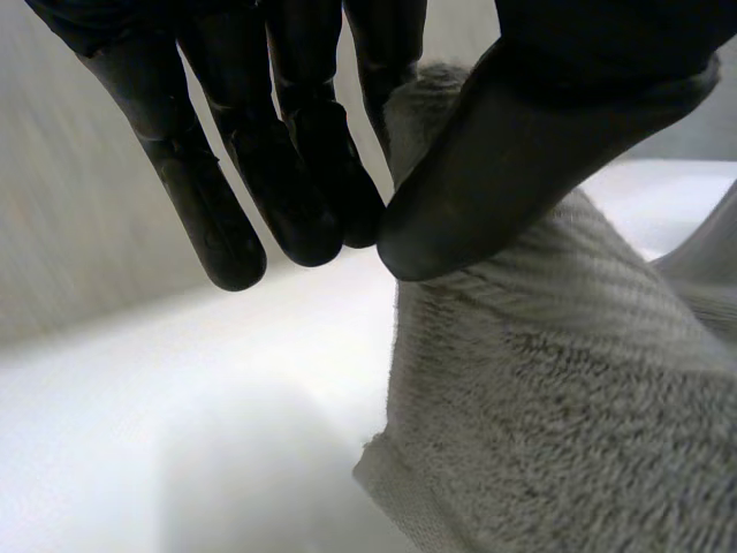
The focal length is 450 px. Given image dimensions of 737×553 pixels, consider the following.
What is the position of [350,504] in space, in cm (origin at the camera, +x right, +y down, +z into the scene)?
(-1.2, 14.2, 28.5)

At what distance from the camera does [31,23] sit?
1.476ft

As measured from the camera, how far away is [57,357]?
493 mm

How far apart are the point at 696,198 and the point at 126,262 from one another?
0.761 metres

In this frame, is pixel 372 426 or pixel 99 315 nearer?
pixel 372 426

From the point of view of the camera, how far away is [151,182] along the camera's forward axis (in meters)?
0.532

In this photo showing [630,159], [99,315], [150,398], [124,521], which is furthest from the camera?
[630,159]

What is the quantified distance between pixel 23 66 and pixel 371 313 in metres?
0.435

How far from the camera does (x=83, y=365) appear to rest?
18.57 inches

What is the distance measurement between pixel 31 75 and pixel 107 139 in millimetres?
86

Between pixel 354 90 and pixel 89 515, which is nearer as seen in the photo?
pixel 89 515

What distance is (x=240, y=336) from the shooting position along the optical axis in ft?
1.581

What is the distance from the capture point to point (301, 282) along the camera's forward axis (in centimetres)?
57.5

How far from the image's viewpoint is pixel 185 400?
0.402m

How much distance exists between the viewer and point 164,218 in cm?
54.7

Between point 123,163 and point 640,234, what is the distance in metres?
0.625

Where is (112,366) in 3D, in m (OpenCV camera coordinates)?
(-0.265, 0.089, 0.463)

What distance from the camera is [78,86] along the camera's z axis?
0.479 m

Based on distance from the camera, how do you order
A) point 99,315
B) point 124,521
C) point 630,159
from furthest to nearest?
point 630,159
point 99,315
point 124,521

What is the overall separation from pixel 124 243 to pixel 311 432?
1.149 ft

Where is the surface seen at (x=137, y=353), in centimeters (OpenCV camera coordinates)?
(-24.7, 7.7, 47.8)

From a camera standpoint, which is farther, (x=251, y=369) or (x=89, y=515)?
(x=251, y=369)

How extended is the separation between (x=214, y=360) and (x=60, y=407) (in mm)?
142
